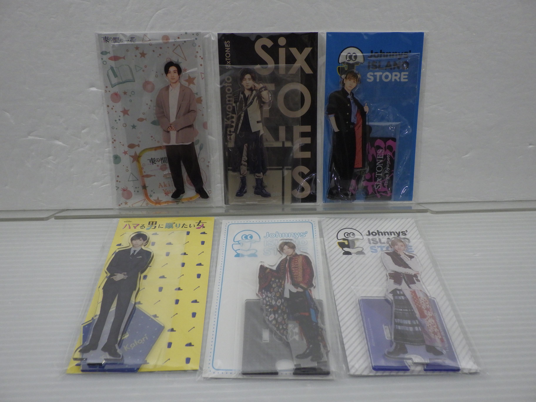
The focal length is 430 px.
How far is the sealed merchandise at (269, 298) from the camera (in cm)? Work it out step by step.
Endpoints: (269, 218), (269, 377)
Actual size ≈ 17.4 cm
Apparent size = 377 - 218 = 159 px
Distance from the camera = focal length * actual size / apparent size = 430 * 17.4 / 159 = 47.1 cm
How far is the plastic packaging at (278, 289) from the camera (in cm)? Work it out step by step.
Endpoints: (270, 219), (270, 378)
Actual size ≈ 17.4 cm
Apparent size = 378 - 219 = 159 px
Distance from the camera = focal length * actual size / apparent size = 430 * 17.4 / 159 = 47.1 cm
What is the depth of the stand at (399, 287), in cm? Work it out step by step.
Endpoints: (399, 217), (399, 374)
Actual size ≈ 17.3 cm
Apparent size = 374 - 217 = 157 px
Distance from the camera = focal length * actual size / apparent size = 430 * 17.3 / 157 = 47.4 cm
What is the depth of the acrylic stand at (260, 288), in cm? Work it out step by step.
Endpoints: (268, 219), (269, 378)
Actual size ≈ 17.3 cm
Apparent size = sqrt((269 - 268)^2 + (378 - 219)^2) = 159 px
Distance from the camera = focal length * actual size / apparent size = 430 * 17.3 / 159 = 46.8 cm
